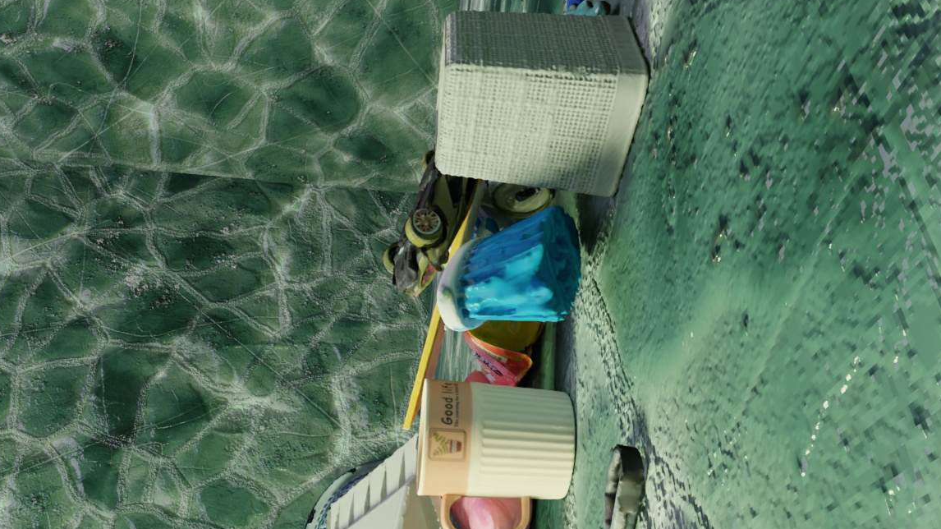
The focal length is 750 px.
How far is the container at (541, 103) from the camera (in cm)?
47.2
